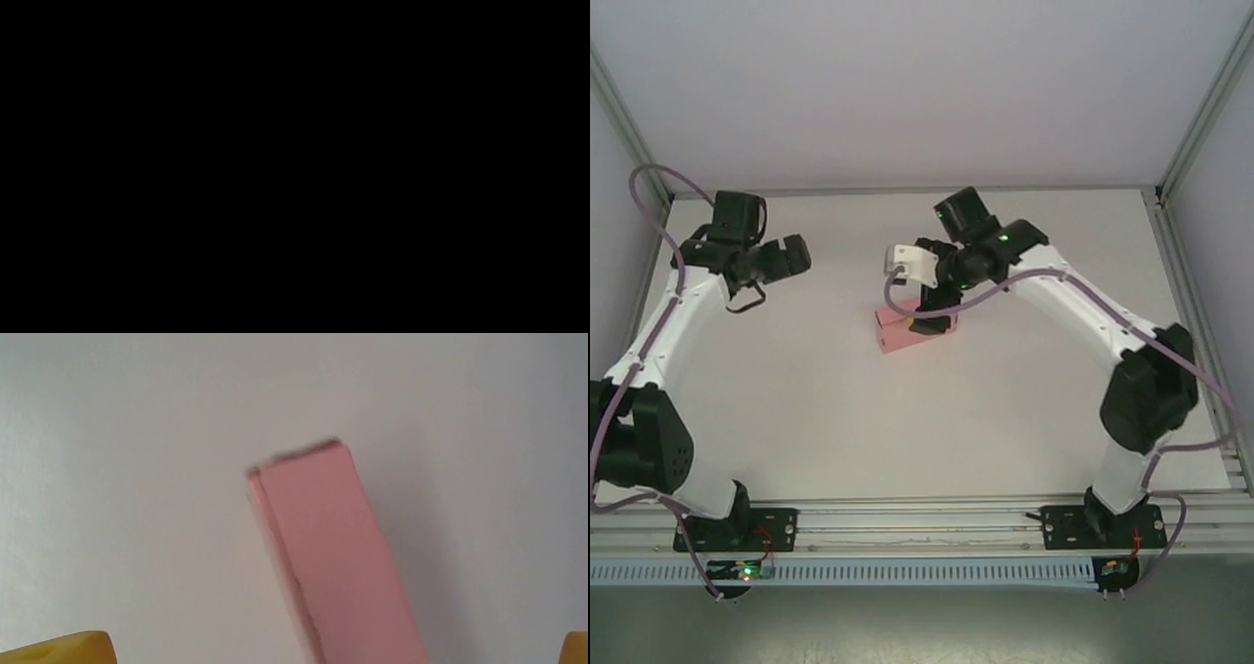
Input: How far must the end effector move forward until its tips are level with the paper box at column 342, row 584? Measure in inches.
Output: Roughly 2.5 inches.
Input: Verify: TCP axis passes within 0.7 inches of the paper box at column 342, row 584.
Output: No.
